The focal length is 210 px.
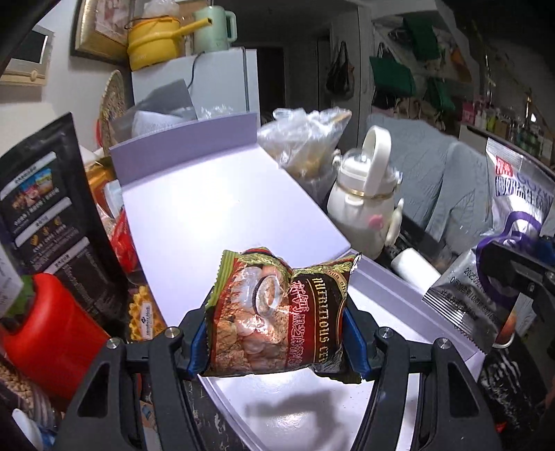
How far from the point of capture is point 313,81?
7.926 ft

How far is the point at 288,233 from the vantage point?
244mm

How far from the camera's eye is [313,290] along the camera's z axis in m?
0.088

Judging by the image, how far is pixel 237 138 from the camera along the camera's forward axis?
0.981ft

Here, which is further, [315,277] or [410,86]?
[410,86]

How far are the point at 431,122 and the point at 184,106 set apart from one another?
2446mm

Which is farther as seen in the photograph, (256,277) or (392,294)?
(392,294)

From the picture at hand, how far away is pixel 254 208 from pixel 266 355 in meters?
0.194

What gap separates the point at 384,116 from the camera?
70.6cm

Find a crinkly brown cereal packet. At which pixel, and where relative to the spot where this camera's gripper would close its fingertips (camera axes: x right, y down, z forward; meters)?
(280,312), offset (0.002, -0.004, -0.050)

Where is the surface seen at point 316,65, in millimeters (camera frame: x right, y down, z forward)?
(547, -2343, 2225)

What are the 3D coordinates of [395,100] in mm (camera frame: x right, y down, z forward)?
(1031, -1165, 1369)

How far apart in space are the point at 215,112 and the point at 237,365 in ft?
1.943

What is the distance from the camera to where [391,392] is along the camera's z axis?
0.044 m

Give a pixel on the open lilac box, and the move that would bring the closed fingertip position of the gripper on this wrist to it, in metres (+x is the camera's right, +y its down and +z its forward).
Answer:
(222, 215), offset (-0.061, -0.056, 0.105)

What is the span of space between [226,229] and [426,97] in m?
2.509

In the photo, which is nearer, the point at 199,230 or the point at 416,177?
the point at 199,230

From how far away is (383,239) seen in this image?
25.4cm

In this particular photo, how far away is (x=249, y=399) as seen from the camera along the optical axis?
6.35 inches
